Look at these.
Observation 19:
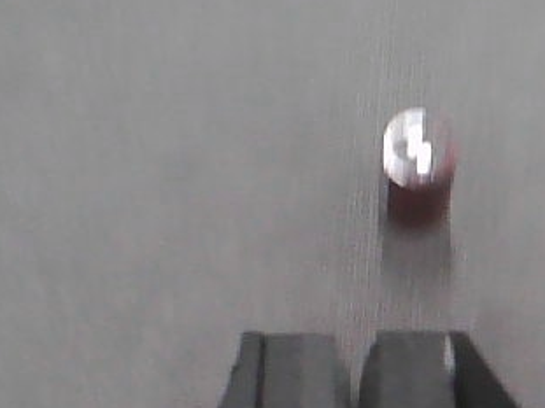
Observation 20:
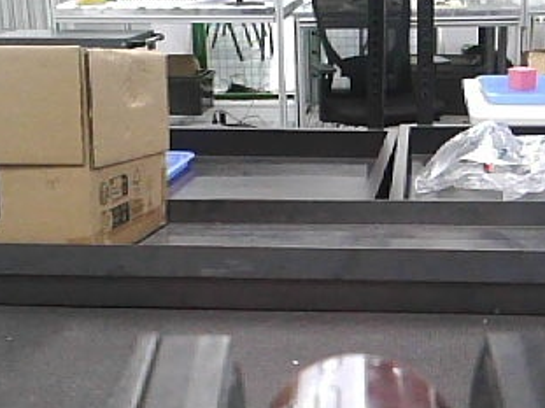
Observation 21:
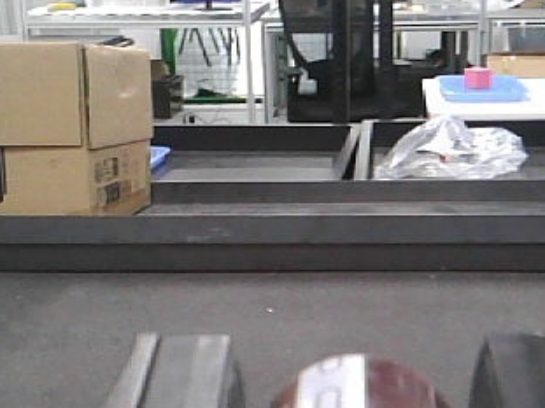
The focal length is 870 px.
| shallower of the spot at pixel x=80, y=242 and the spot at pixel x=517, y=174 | spot at pixel x=80, y=242 |
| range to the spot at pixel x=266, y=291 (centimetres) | 103.5 |
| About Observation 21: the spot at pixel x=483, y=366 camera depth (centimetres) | 10.6 |
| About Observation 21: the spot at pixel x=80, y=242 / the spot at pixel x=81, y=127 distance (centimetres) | 14.3 |
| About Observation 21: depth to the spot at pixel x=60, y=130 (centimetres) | 108.6 |
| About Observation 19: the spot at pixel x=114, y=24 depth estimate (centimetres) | 46.6 |
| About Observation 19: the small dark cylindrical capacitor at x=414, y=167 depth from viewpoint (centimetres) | 35.2 |
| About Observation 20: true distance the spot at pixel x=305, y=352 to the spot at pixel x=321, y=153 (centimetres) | 92.2 |
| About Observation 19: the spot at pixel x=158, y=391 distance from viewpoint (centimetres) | 34.4 |
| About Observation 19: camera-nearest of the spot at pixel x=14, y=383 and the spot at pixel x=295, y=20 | spot at pixel x=14, y=383 |
